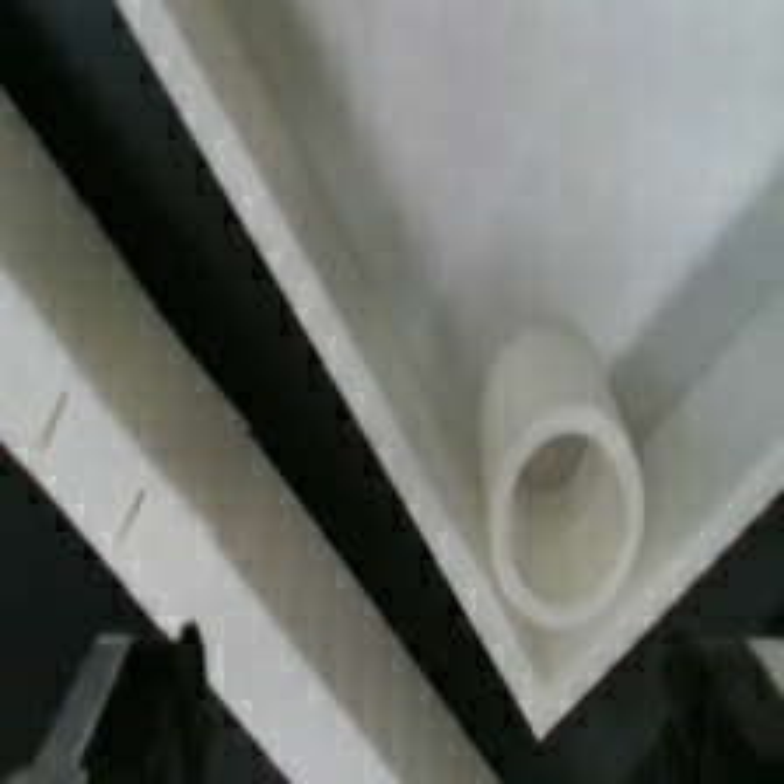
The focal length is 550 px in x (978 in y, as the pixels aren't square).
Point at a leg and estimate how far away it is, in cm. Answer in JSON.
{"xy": [561, 512], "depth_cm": 14.8}
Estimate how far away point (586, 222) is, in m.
0.130
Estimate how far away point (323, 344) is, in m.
0.111
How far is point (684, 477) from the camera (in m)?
0.134
